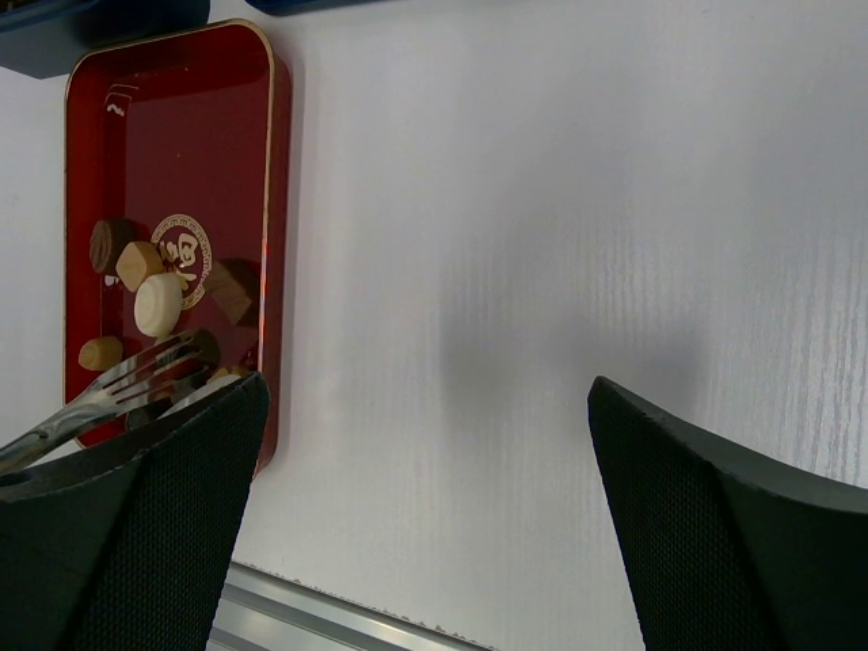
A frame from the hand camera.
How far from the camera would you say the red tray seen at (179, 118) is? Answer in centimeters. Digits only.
29.9
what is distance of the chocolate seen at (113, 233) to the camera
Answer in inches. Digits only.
12.2
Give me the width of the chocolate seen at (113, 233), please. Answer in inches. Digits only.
0.8
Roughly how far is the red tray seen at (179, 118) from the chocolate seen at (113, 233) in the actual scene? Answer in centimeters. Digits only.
7.9
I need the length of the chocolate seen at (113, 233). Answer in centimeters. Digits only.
3.1
